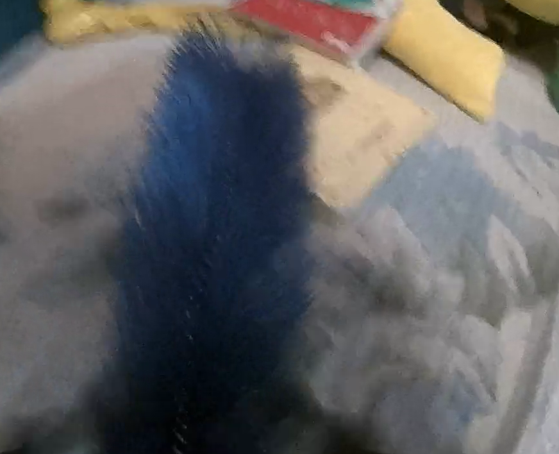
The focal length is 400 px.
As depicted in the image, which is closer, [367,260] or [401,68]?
[367,260]

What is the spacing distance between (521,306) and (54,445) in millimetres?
208

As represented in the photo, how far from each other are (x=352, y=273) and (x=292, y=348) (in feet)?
0.14

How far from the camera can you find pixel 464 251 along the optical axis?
17.5cm

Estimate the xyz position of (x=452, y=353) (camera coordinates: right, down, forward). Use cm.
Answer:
(7.3, 4.6, 14.4)

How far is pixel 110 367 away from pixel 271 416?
6.3 cm

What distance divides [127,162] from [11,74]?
188mm

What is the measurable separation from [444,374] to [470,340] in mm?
20

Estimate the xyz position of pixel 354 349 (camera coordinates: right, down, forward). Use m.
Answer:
(0.030, 0.045, 0.143)

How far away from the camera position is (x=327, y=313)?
151mm

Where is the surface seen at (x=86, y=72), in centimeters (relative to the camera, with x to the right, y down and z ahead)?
(-13.4, -12.3, 25.6)

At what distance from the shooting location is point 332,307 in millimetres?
152

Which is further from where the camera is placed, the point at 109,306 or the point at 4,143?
the point at 4,143

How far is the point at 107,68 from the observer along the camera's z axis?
257mm

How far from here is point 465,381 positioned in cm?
13.7

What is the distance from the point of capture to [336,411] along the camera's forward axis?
0.13 m

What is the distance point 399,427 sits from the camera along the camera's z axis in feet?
0.41

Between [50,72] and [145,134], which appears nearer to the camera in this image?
[145,134]

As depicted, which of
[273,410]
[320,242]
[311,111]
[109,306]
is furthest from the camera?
[311,111]

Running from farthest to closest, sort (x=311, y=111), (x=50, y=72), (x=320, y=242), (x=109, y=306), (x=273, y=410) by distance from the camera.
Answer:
1. (x=50, y=72)
2. (x=311, y=111)
3. (x=320, y=242)
4. (x=109, y=306)
5. (x=273, y=410)

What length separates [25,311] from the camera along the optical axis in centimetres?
14.2

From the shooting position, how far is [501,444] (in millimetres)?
123

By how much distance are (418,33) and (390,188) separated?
0.12 meters
